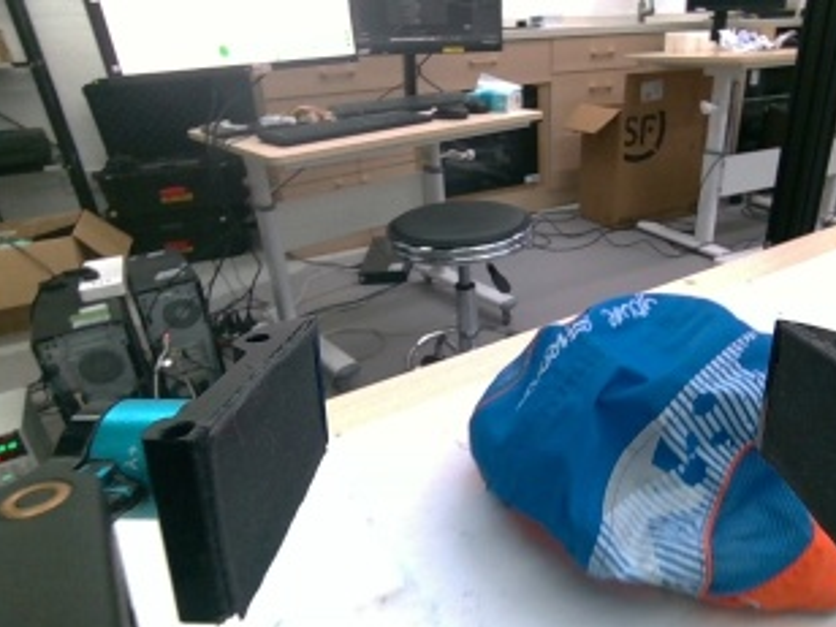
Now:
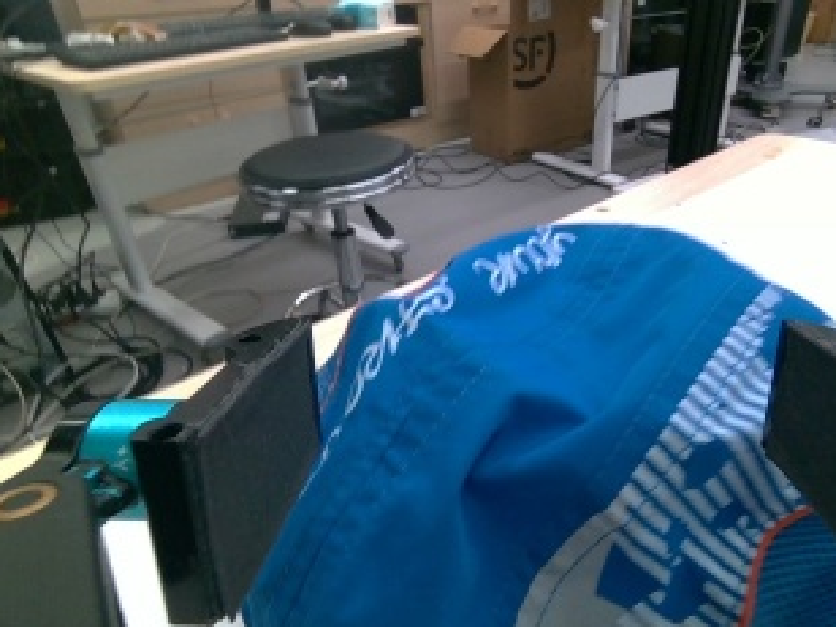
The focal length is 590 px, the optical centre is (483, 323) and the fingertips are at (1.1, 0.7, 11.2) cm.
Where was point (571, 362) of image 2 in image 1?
[645, 360]
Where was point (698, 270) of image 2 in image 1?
[716, 320]
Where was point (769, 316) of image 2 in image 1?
[747, 346]
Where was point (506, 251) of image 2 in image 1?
[617, 305]
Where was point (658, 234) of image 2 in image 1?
[704, 303]
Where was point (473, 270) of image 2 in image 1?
[600, 314]
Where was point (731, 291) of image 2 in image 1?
[730, 331]
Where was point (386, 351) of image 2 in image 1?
[560, 346]
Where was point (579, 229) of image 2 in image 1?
[660, 296]
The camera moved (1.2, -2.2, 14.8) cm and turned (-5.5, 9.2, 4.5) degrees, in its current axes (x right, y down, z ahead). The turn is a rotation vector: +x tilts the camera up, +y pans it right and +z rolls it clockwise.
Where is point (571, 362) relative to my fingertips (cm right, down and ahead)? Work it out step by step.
Same point in image 1: (645, 360)
Lens distortion: small
With the camera's turn undone = (645, 360) rotated by (5.5, -9.2, -4.5) degrees = (547, 294)
Disparity in y = 294 - 362 = -68 px
Pixels from centre = 294 - 323 = -29 px
Depth = (focal length * move down - pixels from centre * move ahead) / disparity = (590 * (-2.2) - (-29) * 14.8) / (-68) = (-1298 - (-429.2)) / (-68) = -868.8 / (-68) = 12.8 cm
Right of the camera = (x - centre x) * depth / focal length = (571 - 483) * 12.8 / 590 = 1.9 cm
Down from the camera = (y - centre y) * depth / focal length = (362 - 323) * 12.8 / 590 = 0.8 cm
Offset = (right, down, depth) - fingertips = (1.9, 0.8, 12.8) - (1.1, 0.7, 11.2) = (0.8, 0.1, 1.6) cm
Would closing now pinch that exact spot? maybe
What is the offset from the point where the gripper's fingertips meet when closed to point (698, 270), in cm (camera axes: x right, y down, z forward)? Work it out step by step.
Same point in image 1: (716, 320)
Lens distortion: small
With the camera's turn undone = (716, 320) rotated by (5.5, -9.2, -4.5) degrees = (610, 251)
Disparity in x = 610 - 698 = -88 px
Pixels from centre = 610 - 483 = 127 px
Depth = (focal length * move right - pixels from centre * move ahead) / disparity = (590 * 1.2 - 127 * 14.8) / (-88) = (708 - 1879.6) / (-88) = -1171.6 / (-88) = 13.3 cm
Right of the camera = (x - centre x) * depth / focal length = (698 - 483) * 13.3 / 590 = 4.8 cm
Down from the camera = (y - centre y) * depth / focal length = (270 - 323) * 13.3 / 590 = -1.2 cm
Offset = (right, down, depth) - fingertips = (4.8, -1.2, 13.3) - (1.1, 0.7, 11.2) = (3.7, -1.9, 2.1) cm
Would closing now pinch that exact spot? no
